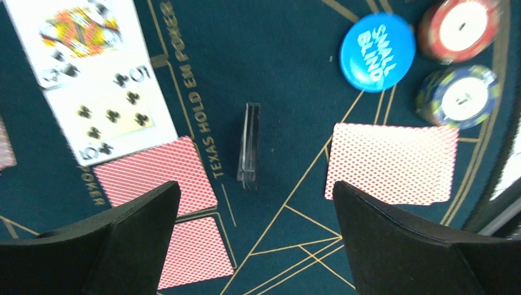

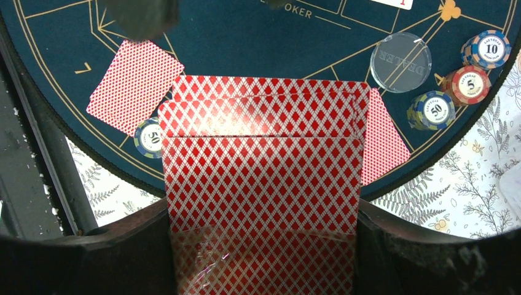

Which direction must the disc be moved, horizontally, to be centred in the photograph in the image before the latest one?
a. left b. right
a.
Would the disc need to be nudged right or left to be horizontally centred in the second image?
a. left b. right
a.
